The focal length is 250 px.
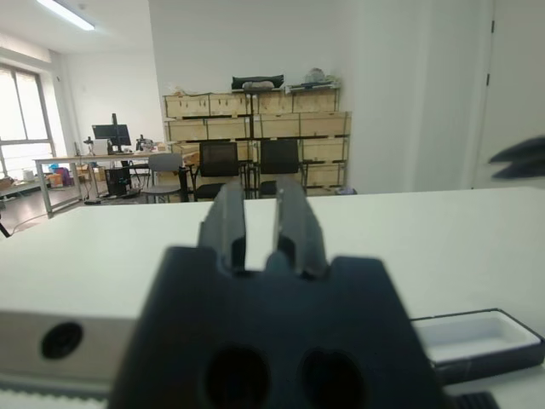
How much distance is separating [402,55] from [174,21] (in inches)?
97.96

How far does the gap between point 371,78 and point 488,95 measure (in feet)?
3.31

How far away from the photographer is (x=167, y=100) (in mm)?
2837

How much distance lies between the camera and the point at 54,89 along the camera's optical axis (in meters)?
4.09

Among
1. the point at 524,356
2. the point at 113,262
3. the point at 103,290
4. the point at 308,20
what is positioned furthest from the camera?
the point at 308,20

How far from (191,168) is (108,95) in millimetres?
2612

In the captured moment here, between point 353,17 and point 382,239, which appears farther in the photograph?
point 353,17

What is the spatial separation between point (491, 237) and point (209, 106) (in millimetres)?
2845

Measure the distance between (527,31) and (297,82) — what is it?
2.00 metres

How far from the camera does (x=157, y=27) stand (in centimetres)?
290.2

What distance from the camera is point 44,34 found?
11.940ft

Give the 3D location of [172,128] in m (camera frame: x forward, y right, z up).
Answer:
(2.909, -0.984, 0.897)

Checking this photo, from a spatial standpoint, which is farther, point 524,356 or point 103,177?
point 103,177

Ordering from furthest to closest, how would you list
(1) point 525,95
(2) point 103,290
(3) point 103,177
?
(3) point 103,177 > (1) point 525,95 > (2) point 103,290

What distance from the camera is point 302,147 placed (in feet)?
9.57

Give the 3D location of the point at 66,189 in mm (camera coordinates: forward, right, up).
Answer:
(3956, -3011, 254)

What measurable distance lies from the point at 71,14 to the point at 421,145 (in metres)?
4.48

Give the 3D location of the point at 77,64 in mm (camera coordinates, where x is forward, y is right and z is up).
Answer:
(3982, -2880, 2269)

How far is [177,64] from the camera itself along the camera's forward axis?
2996 mm

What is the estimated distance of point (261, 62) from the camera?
2.97 m

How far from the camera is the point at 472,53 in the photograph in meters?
2.21

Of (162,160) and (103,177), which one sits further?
(103,177)

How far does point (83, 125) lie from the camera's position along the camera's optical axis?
4166mm
